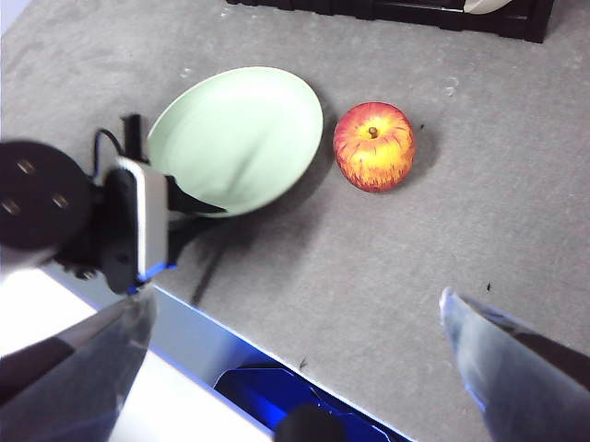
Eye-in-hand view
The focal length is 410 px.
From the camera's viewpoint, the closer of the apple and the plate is the apple.
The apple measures 68 millimeters across.
